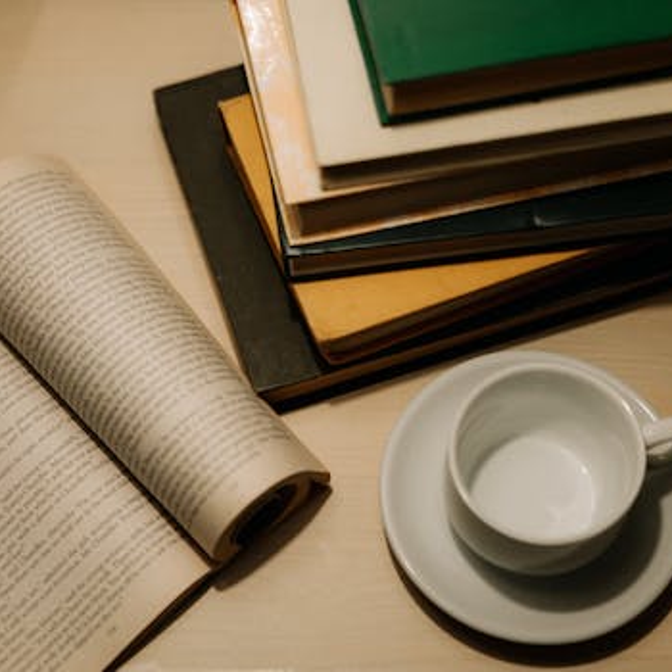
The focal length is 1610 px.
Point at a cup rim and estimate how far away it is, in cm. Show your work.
Pixel: (523, 534)
Endpoints: (456, 415), (632, 504)
Size in pixels = √((632 − 456)² + (504 − 415)²) = 197 px
Physical size ≈ 8.3 cm
Distance from the camera = focal length × physical size / size in pixels = 1610 × 8.3 / 197 = 67.8 cm
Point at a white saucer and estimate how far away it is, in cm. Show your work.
Pixel: (507, 590)
Endpoints: (381, 467), (657, 594)
Size in pixels = √((657 − 381)² + (594 − 467)²) = 304 px
Physical size ≈ 13.9 cm
Distance from the camera = focal length × physical size / size in pixels = 1610 × 13.9 / 304 = 73.6 cm
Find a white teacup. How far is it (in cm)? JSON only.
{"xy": [550, 465], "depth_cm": 74.6}
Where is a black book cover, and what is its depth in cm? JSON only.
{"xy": [273, 304], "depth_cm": 80.4}
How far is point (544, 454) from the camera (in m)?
0.749
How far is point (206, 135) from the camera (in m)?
0.848
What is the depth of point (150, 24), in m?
0.887
